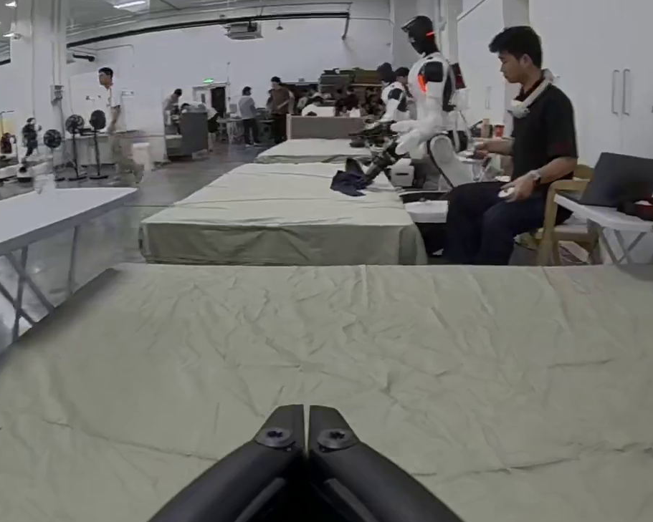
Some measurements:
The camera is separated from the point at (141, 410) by 2 ft.
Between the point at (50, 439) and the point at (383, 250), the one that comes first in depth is the point at (50, 439).
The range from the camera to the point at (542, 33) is 9 ft.
